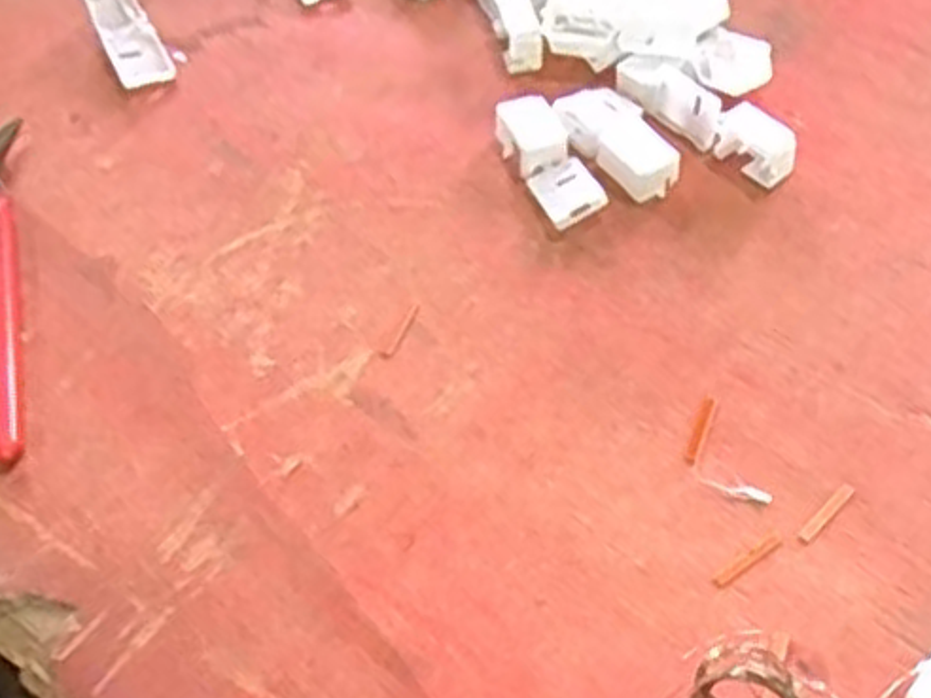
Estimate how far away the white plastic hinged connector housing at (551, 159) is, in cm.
38.5
